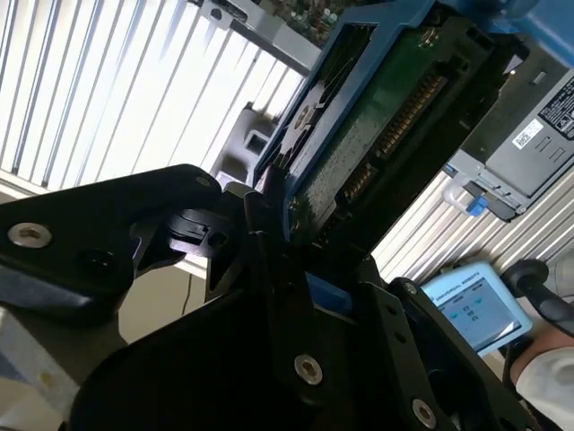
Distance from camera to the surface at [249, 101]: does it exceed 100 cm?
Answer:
nope
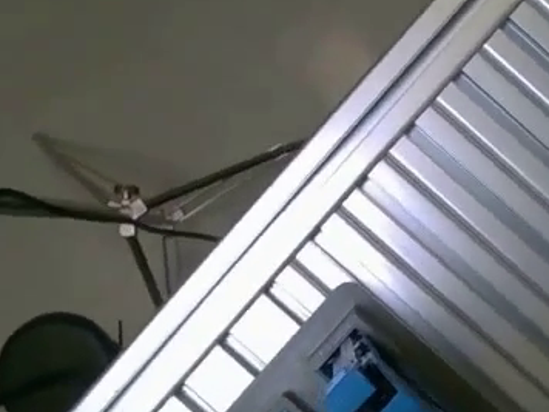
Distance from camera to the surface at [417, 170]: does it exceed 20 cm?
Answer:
yep
